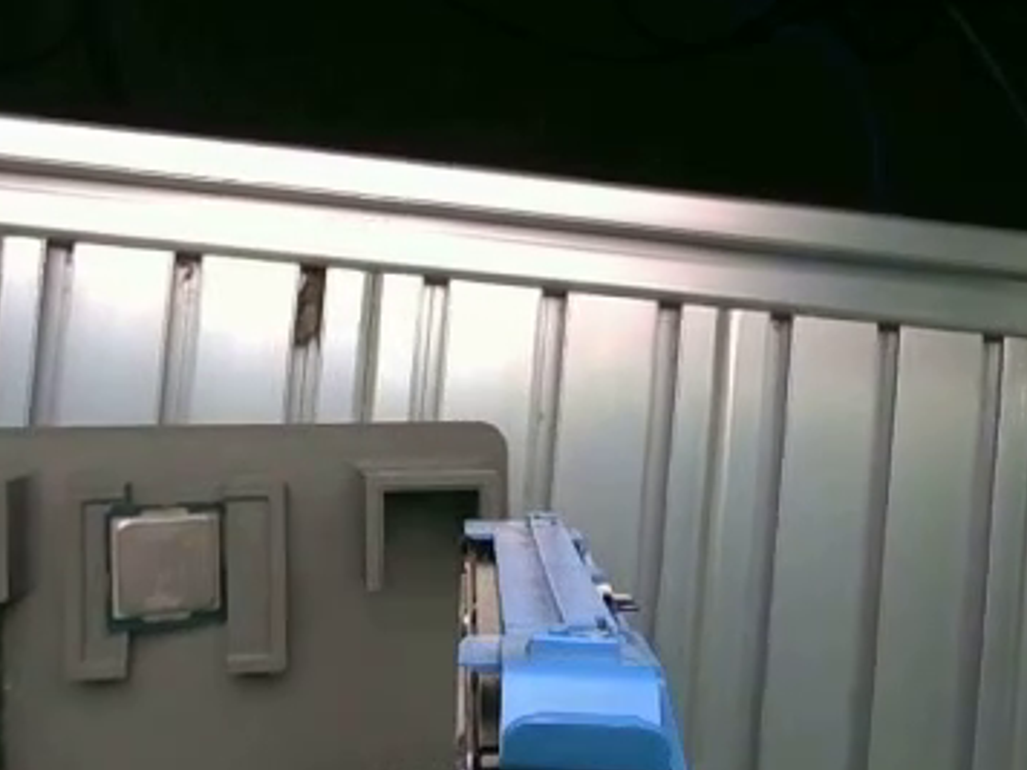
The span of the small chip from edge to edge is 1.3in.
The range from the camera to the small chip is 13.6in.
